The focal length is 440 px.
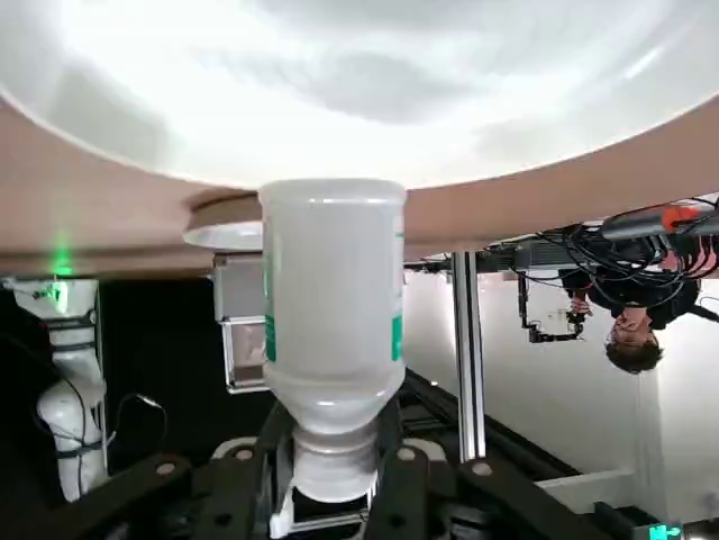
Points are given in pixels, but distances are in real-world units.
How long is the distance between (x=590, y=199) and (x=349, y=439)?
14.38 inches

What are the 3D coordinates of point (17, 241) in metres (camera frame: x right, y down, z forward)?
(-0.374, -0.038, 0.470)

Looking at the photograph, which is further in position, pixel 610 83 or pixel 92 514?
pixel 610 83

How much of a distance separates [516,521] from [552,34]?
12.0 cm

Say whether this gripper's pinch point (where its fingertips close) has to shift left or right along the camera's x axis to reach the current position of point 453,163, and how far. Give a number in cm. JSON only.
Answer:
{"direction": "right", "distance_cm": 4.9}

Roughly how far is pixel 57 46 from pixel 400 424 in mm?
132

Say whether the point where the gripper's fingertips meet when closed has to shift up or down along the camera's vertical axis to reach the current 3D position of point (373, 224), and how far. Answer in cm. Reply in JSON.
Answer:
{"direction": "up", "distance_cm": 6.5}

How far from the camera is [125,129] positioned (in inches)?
5.35

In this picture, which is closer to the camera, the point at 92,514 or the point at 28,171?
the point at 92,514

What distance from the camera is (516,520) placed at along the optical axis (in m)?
0.085

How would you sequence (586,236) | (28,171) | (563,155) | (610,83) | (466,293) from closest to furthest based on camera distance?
(610,83)
(563,155)
(28,171)
(586,236)
(466,293)

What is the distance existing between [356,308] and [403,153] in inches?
3.68

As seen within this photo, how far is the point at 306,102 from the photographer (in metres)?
0.149

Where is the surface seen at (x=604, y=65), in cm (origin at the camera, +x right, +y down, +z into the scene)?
(7.4, -6.4, 13.1)

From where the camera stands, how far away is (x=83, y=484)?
47.90 inches

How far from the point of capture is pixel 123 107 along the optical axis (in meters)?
0.127

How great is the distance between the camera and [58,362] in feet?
3.943

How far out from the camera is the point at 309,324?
0.123m

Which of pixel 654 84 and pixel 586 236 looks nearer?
pixel 654 84

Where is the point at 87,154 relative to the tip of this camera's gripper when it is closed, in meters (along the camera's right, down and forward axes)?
(-0.119, -0.107, 0.044)

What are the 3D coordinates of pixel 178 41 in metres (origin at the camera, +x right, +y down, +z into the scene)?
(-0.047, -0.061, 0.112)

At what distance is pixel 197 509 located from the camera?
82 mm

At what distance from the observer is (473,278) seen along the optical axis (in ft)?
2.964

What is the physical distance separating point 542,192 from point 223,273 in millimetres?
553

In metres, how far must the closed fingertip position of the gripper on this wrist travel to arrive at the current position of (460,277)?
0.778

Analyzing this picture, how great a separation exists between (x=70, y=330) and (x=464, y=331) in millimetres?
1071

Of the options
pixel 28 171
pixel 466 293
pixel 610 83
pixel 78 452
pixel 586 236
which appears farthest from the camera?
pixel 78 452
